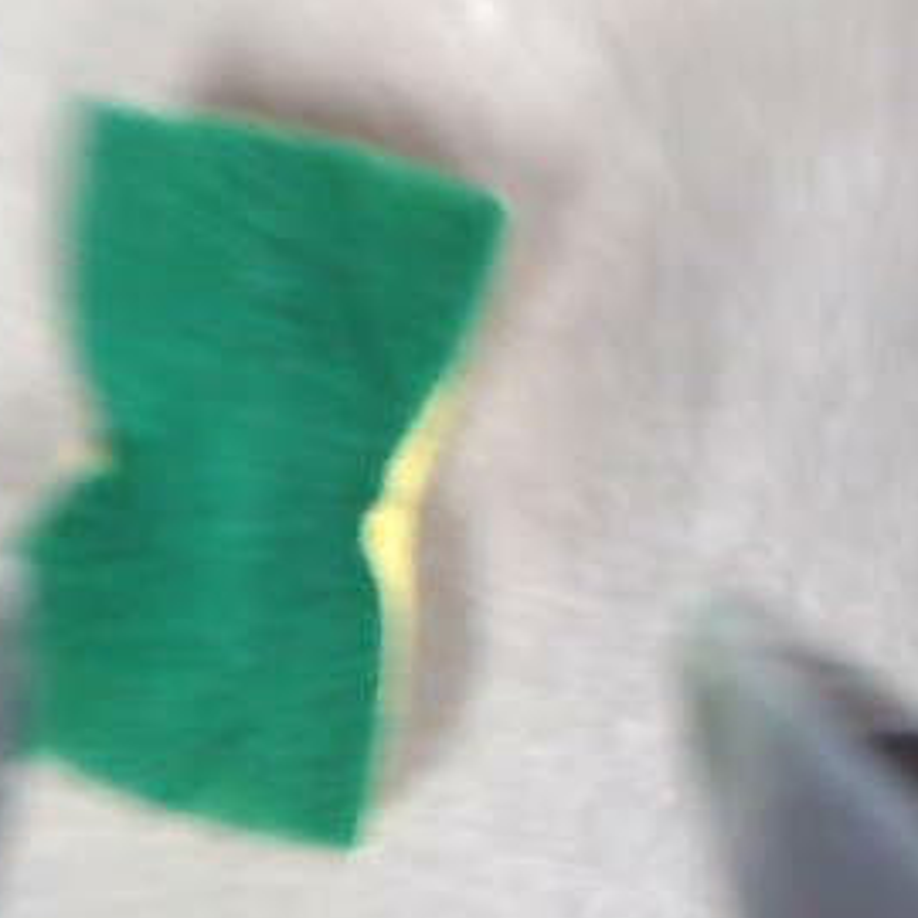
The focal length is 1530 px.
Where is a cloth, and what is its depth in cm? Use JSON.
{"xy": [246, 460], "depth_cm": 22.0}
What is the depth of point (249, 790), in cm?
21.0
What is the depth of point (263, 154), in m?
0.221
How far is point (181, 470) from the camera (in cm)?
22.3
